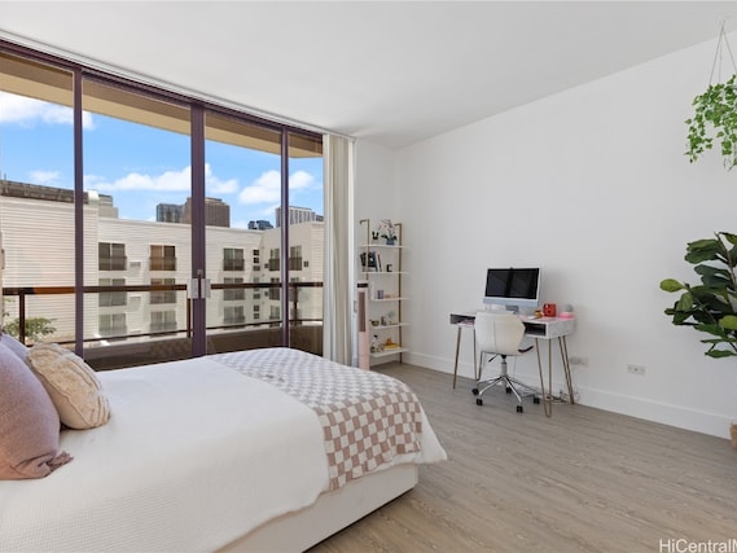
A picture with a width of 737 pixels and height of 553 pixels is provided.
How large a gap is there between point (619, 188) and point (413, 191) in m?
2.30

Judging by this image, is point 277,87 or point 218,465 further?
point 277,87

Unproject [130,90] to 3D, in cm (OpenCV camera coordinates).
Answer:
(-204, -159, 328)

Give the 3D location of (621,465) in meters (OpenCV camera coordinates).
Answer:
(1.53, 1.15, 2.47)

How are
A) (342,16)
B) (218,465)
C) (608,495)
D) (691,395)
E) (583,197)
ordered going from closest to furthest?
(218,465) → (608,495) → (342,16) → (691,395) → (583,197)

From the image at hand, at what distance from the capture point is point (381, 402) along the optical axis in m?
1.90

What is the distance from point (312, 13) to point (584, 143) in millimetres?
2585

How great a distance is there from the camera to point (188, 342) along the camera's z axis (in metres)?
3.64

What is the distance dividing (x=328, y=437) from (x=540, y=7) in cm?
280

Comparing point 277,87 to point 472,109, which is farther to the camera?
point 472,109

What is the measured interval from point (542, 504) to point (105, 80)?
4247 millimetres

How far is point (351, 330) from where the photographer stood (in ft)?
15.3

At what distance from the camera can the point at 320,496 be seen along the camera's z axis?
5.48ft

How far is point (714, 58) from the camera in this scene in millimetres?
2974

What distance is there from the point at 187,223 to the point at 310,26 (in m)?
2.01

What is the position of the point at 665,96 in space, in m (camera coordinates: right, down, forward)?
(2.30, -1.40, 3.17)

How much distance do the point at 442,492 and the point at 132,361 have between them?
9.31 ft

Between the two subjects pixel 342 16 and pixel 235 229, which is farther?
pixel 235 229

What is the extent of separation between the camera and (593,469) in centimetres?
242

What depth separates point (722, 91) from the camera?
2691mm

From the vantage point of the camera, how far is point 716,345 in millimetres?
3001

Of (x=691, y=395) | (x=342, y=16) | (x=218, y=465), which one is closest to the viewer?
(x=218, y=465)

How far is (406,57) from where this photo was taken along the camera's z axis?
3036 millimetres
